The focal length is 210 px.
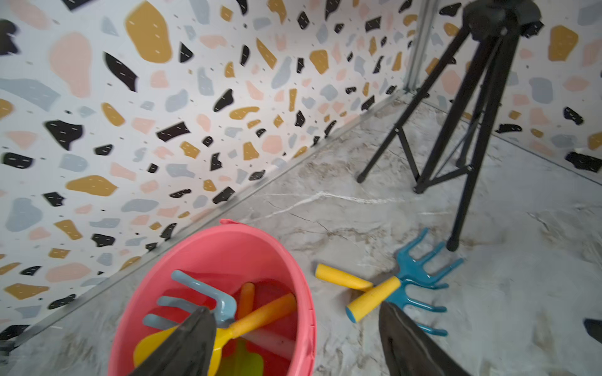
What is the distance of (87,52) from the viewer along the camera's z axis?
0.268 metres

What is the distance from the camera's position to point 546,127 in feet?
1.578

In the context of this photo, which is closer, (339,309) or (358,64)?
(339,309)

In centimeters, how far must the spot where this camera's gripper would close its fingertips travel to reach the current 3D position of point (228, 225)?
20.2

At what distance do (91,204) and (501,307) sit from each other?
2.295ft

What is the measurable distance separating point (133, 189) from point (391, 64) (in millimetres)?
691

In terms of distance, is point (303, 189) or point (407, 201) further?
point (303, 189)

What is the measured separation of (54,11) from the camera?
0.777 ft

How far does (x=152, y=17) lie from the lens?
0.928ft

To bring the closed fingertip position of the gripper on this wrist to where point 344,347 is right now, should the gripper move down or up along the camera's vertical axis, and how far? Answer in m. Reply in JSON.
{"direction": "down", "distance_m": 0.175}

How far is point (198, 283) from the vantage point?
0.951 feet

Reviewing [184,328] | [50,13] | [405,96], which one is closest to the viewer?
[184,328]

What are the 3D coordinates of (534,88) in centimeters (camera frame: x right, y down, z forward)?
(52.4, -22.2, 46.6)

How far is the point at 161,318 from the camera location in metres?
0.260

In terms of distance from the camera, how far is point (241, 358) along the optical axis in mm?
276

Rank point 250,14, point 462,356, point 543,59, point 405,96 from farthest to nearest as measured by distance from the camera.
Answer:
point 405,96
point 543,59
point 250,14
point 462,356

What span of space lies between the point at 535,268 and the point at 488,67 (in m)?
0.323

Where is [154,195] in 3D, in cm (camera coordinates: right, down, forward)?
(-29.1, 0.0, 43.1)

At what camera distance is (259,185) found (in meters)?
0.543

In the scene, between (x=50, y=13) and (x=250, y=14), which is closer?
(x=50, y=13)

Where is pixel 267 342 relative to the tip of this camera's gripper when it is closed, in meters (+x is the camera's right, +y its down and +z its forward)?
(-0.042, 0.145, 0.204)

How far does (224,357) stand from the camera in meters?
0.279

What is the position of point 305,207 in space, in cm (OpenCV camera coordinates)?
(1.9, 2.5, 48.5)

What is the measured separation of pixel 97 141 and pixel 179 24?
20.7 centimetres

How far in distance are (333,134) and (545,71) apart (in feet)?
1.489

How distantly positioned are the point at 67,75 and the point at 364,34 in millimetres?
540

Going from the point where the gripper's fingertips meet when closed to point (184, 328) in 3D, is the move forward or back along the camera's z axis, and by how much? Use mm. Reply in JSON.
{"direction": "back", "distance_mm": 19}
